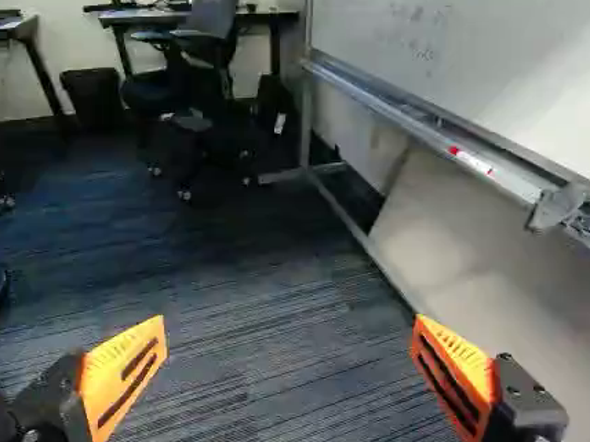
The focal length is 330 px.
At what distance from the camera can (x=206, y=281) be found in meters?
1.33

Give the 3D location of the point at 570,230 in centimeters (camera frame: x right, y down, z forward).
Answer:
(46.8, 1.8, 57.8)

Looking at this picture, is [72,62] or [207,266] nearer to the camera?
[207,266]

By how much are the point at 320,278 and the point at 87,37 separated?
2387 millimetres

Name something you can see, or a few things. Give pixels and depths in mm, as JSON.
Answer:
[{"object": "whiteboard", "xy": [488, 3], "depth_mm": 731}]

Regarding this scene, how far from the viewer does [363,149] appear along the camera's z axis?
1.84 meters

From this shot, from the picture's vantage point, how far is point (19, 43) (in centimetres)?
223.1

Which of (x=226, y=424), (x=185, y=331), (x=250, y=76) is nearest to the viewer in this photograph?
(x=226, y=424)

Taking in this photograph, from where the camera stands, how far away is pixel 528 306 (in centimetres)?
87.8

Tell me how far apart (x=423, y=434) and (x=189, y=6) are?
8.882ft

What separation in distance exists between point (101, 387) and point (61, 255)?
1.63 meters

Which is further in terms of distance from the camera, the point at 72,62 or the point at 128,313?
the point at 72,62

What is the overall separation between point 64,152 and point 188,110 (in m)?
1.16

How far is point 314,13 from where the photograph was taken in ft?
4.77

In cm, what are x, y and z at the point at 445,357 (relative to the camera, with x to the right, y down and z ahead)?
(6.6, 6.0, 14.3)

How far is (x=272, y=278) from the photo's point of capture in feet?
4.45

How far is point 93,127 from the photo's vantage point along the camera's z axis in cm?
249.1

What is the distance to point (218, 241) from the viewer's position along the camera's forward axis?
153.9 centimetres
